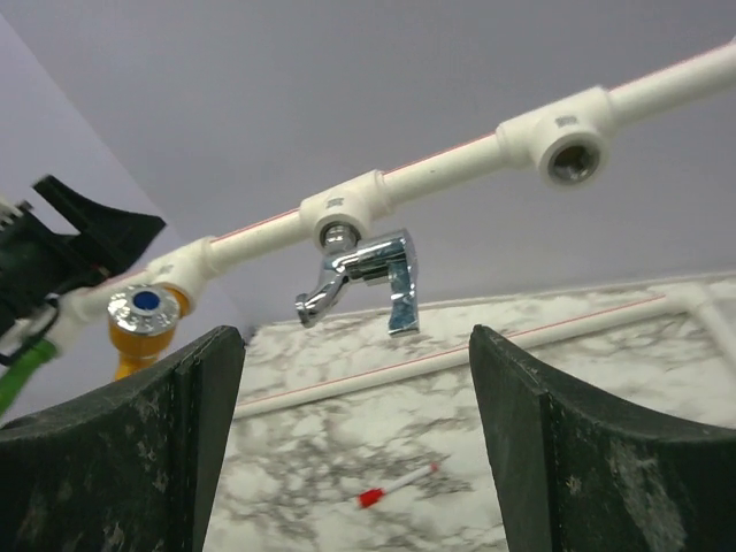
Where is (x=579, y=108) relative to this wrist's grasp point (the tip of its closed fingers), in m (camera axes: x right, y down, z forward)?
(0.126, -0.118, 0.109)

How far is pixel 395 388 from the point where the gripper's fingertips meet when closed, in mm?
571

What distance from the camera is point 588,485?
0.222 ft

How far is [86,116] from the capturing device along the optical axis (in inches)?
31.45

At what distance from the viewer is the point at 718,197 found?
1.818ft

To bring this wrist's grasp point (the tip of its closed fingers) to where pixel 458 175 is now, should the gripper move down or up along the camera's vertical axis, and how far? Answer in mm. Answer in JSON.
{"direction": "up", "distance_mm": 88}

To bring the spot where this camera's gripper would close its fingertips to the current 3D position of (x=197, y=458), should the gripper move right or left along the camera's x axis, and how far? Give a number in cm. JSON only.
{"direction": "left", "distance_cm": 3.7}

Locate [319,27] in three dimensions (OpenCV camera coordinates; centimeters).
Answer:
(-6.6, -31.9, 56.6)

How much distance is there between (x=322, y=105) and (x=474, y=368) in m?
0.58

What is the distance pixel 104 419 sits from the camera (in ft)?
0.25

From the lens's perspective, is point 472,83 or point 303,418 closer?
point 472,83

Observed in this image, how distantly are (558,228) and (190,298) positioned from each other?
520 mm

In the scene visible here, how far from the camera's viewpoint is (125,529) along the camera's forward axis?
0.08 metres

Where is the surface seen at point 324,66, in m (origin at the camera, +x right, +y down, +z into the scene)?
(-0.062, -0.285, 0.598)

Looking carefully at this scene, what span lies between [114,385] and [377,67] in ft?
1.87

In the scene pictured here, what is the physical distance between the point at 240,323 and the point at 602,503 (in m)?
1.04

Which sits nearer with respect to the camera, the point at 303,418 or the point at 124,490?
the point at 124,490

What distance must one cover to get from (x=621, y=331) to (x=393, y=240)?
0.49m

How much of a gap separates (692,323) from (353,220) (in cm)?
51.2

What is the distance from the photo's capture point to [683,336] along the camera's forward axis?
0.56m

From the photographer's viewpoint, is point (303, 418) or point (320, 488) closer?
point (320, 488)

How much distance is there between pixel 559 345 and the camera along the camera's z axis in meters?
0.63

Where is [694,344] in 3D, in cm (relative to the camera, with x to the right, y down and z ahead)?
(39.3, 7.9, 54.3)

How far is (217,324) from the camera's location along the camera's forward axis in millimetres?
991

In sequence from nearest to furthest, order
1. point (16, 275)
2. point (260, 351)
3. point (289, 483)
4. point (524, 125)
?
point (524, 125)
point (16, 275)
point (289, 483)
point (260, 351)

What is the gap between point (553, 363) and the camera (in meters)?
0.61

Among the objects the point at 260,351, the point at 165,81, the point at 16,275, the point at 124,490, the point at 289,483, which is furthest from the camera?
the point at 260,351
